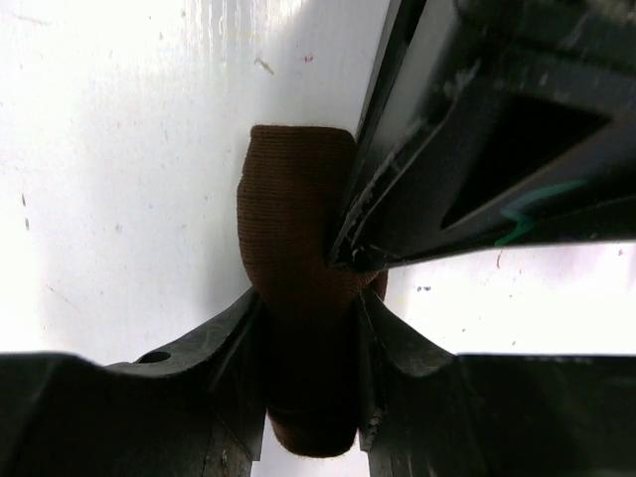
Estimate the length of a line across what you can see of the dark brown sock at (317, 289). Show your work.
Physical size ≈ 11.4 cm
Endpoints: (290, 127), (345, 451)
Apparent size = √((345 - 290)² + (451 - 127)²) = 329 px
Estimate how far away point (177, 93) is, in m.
0.124
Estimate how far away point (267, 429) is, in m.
0.176
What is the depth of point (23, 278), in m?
0.132
